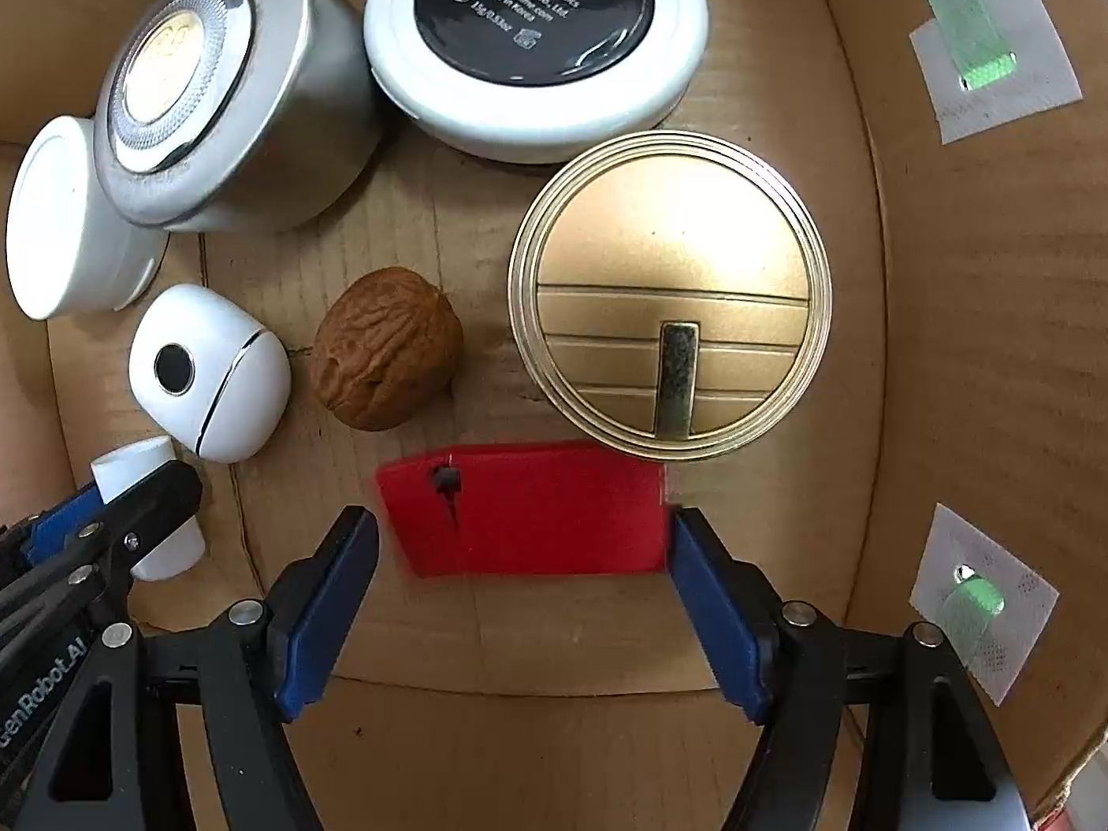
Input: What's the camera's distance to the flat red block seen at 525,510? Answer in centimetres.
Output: 11.5 centimetres.
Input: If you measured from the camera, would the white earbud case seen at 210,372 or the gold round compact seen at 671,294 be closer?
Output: The gold round compact.
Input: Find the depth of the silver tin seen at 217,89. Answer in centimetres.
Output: 6.7 centimetres.
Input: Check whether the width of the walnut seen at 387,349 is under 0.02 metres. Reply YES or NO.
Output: NO.
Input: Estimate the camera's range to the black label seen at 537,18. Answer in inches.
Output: 3.0 inches.
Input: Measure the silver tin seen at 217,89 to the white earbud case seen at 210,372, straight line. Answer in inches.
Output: 2.9 inches.
